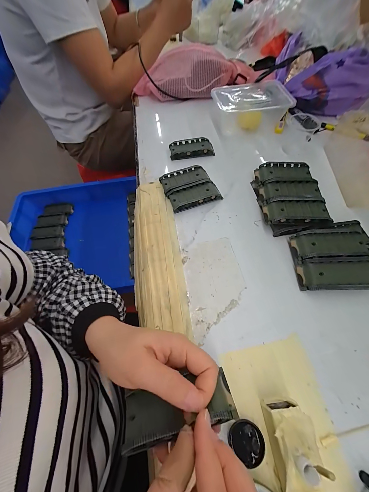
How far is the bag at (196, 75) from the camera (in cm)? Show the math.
Edges: (138, 82), (259, 73)
True size: about 33.2 cm
Apparent size = sqrt((259 - 138)^2 + (82 - 73)^2) = 121 px
Focal length: about 190 px
Distance from the camera = focal length * true size / apparent size = 190 * 33.2 / 121 = 52.1 cm
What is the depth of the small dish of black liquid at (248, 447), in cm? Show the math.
Edges: (246, 419), (246, 468)
True size: about 5.2 cm
Apparent size = 468 - 419 = 49 px
Distance from the camera = focal length * true size / apparent size = 190 * 5.2 / 49 = 20.2 cm
